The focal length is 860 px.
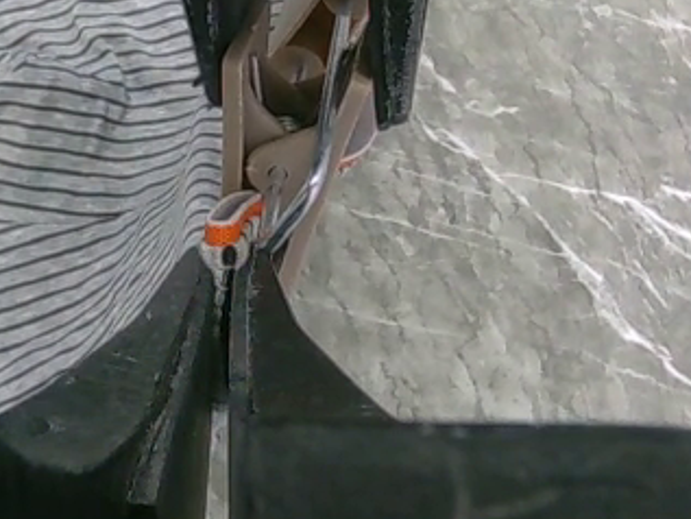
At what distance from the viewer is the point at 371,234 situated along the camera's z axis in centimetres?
29.6

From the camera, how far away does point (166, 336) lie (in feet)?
0.335

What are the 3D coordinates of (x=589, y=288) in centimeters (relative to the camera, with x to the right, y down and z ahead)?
(8.3, 0.9, 30.8)

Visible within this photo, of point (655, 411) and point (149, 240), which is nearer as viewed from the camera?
point (149, 240)

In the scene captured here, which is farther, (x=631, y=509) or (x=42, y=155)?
(x=42, y=155)

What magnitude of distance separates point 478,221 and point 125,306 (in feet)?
0.407

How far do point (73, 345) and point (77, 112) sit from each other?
0.079m

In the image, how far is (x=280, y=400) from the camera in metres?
0.085

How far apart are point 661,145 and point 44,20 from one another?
230mm

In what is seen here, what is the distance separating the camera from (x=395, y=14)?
0.123 m

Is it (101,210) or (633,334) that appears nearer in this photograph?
(101,210)

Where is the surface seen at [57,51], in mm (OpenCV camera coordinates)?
(-100, -72, 286)

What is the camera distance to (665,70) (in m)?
0.337

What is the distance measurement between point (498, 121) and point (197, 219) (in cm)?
11.6

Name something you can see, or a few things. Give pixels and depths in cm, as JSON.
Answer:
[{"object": "small orange tag", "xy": [229, 225], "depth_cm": 13.6}]

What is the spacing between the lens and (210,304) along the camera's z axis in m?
0.118

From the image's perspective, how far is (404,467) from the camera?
1.35 inches

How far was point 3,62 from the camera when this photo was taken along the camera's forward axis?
280mm
